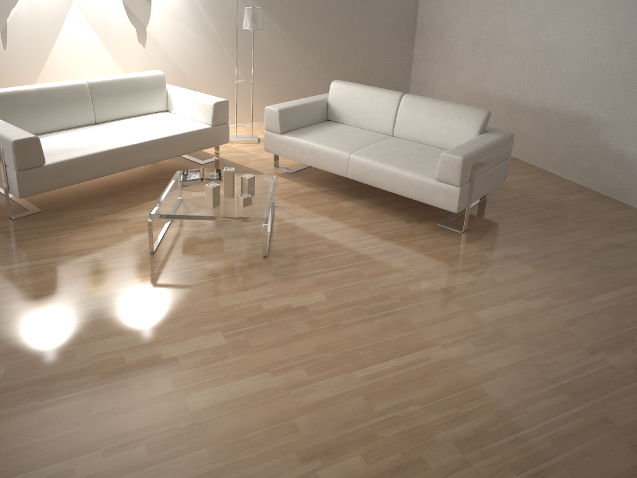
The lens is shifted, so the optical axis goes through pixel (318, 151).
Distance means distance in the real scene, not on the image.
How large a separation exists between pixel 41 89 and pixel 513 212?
3.65 m

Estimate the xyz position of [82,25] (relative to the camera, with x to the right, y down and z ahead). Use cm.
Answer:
(-217, -116, 501)

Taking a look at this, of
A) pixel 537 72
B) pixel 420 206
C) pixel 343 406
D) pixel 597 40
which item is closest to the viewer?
pixel 343 406

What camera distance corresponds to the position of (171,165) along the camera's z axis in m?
4.69

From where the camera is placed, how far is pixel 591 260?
3451 mm

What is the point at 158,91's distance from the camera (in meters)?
4.81

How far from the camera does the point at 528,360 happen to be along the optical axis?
2508 mm

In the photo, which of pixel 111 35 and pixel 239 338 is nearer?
pixel 239 338

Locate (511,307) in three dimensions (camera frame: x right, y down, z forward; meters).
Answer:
(1.03, 0.83, 2.91)

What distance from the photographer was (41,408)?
6.87 feet

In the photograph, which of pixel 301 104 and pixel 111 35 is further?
pixel 111 35

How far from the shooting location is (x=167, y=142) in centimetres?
422

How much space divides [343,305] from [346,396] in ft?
2.12

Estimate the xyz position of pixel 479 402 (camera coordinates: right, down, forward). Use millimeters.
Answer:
(662, 1031, 2242)

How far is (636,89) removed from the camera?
13.8 feet

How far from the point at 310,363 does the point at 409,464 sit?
24.3 inches

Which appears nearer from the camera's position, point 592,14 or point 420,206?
point 420,206

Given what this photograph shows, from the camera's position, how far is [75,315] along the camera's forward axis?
8.70 ft

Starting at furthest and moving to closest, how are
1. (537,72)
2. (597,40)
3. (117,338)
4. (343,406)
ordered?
(537,72) > (597,40) > (117,338) > (343,406)

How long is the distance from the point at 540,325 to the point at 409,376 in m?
0.84

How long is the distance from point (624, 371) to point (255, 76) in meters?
4.40

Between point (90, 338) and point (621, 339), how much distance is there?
8.36ft

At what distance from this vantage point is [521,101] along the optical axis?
17.3 feet
